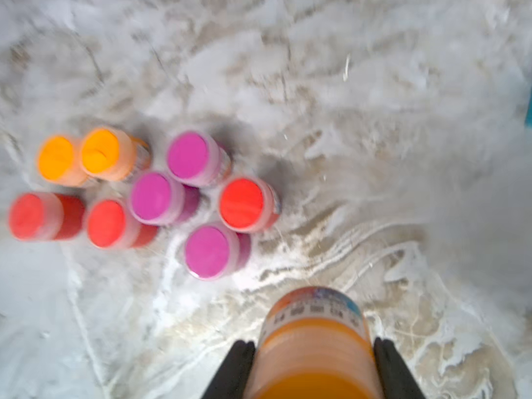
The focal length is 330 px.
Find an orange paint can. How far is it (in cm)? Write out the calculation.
Location: (113, 154)
Edges: (109, 180), (121, 131)
Size in pixels = sqrt((121 - 109)^2 + (180 - 131)^2) = 50 px
Actual size ≈ 3.3 cm
Depth = focal length * actual size / size in pixels = 330 * 3.3 / 50 = 21.8 cm
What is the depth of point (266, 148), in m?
0.242
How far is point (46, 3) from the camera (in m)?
0.297
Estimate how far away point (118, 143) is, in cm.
22.6
